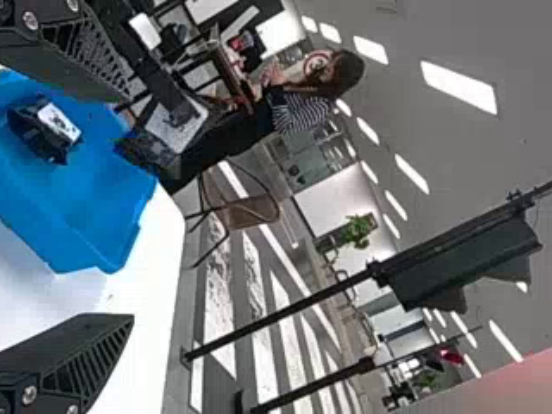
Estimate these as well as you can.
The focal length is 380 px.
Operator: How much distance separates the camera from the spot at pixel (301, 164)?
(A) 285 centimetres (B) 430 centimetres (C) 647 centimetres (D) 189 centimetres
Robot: C
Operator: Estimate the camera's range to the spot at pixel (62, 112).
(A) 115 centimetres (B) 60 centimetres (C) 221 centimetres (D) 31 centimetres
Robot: B
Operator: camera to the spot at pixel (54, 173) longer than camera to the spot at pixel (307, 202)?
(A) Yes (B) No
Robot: B
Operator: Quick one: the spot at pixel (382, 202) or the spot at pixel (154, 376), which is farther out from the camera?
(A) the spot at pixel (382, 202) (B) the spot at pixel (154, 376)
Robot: A
